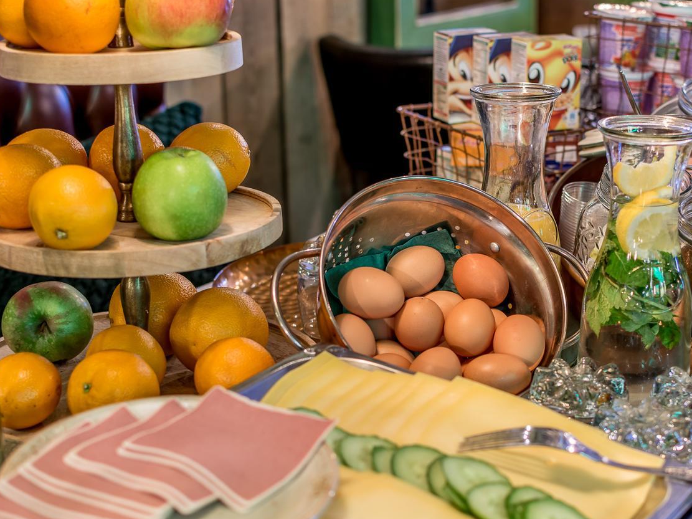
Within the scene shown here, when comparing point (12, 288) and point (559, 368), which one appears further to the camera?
point (12, 288)

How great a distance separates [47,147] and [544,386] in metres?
0.59

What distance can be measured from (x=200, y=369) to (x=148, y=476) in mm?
317

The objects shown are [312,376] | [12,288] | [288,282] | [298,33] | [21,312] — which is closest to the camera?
[312,376]

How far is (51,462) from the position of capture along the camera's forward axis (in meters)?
0.55

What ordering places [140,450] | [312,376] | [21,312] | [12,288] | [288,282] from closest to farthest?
[140,450], [312,376], [21,312], [288,282], [12,288]

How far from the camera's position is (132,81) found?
0.75 m

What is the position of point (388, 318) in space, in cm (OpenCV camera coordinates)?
(5, 7, 93)

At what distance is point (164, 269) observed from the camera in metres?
0.76

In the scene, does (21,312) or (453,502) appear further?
(21,312)

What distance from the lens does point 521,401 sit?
710mm

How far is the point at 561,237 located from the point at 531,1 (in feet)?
10.4

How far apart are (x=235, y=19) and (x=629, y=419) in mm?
2252

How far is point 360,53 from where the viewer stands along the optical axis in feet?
8.30

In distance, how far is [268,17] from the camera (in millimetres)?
2801

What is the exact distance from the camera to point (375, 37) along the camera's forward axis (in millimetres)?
3168

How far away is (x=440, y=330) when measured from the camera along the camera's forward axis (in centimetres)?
91

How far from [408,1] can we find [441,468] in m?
2.76

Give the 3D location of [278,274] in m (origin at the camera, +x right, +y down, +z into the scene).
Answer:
(-0.07, 0.02, 0.88)

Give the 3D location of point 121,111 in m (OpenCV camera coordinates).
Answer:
(-0.23, -0.15, 0.86)

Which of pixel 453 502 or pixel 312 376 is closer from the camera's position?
pixel 453 502

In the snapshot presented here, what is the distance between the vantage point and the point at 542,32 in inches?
161

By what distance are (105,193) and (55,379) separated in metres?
0.20
